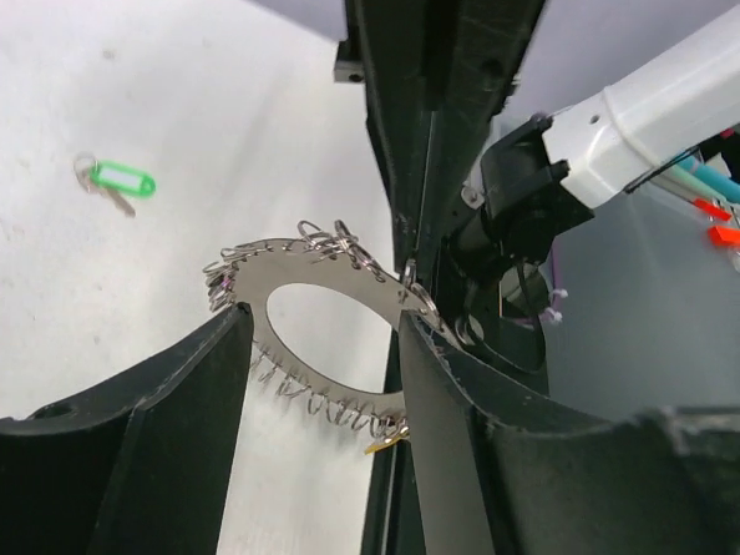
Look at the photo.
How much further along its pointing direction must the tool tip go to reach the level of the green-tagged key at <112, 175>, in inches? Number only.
8.2

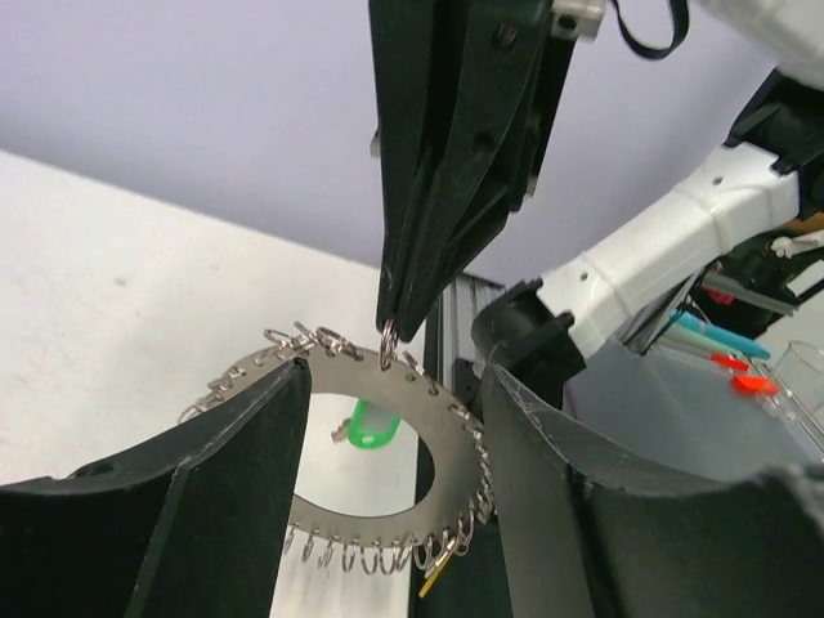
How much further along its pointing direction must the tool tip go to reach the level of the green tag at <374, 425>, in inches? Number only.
0.8

